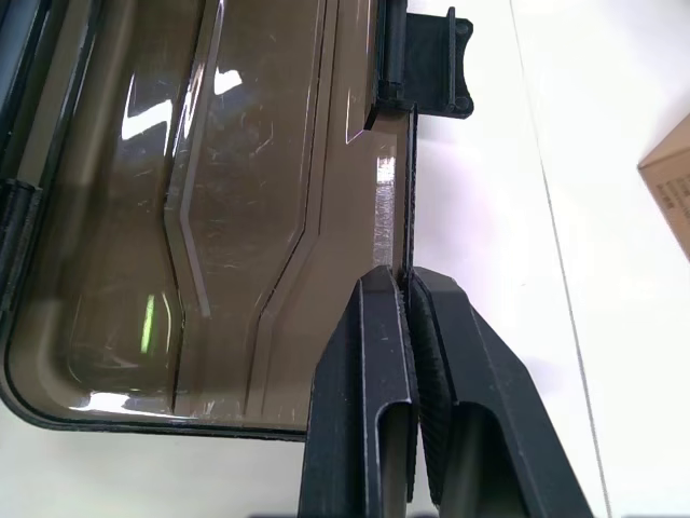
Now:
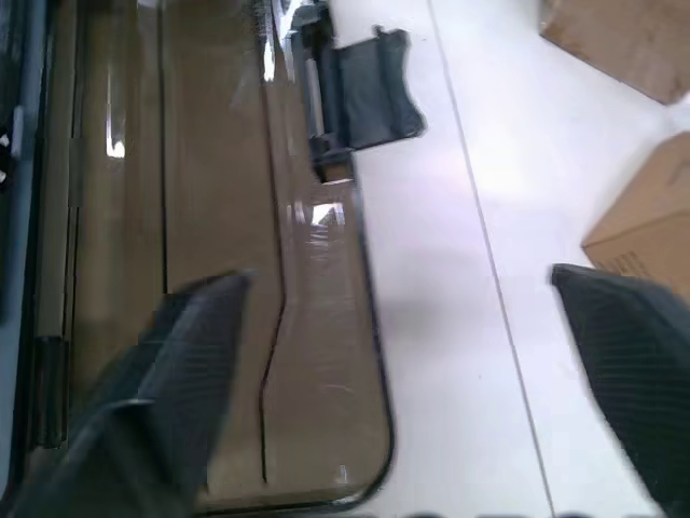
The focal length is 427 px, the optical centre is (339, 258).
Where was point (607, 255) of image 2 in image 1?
[661, 178]
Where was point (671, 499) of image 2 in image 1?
on the gripper
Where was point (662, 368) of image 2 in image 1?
on the gripper
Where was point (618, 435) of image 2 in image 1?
on the gripper
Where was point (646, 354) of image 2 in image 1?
on the gripper
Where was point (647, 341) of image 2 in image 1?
on the gripper
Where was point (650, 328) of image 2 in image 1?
on the gripper
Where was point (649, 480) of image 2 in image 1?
on the gripper
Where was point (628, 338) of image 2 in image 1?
on the gripper
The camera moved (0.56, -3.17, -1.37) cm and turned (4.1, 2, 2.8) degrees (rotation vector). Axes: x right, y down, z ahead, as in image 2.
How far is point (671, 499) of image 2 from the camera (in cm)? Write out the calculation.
In image 1: it moves with the camera, so can't triangulate
Depth ≈ 6.5 cm
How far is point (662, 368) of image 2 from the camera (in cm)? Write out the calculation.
In image 1: it moves with the camera, so can't triangulate
Depth ≈ 6.5 cm
